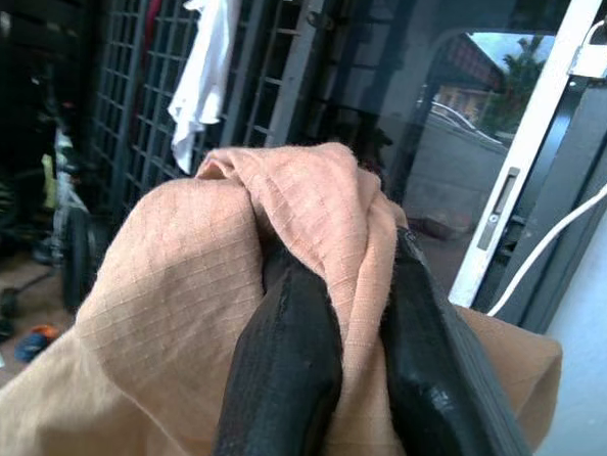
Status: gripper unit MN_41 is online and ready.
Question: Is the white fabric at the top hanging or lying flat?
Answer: It is hanging down against the dark metal grille.

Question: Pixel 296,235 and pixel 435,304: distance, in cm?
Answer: 2.6

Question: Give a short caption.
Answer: Gripper holding fabric near a glass door

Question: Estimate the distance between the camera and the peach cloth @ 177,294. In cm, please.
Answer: 8.3

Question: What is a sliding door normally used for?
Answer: It is used to open or close off an entrance by sliding sideways.

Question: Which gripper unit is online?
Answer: MN_41

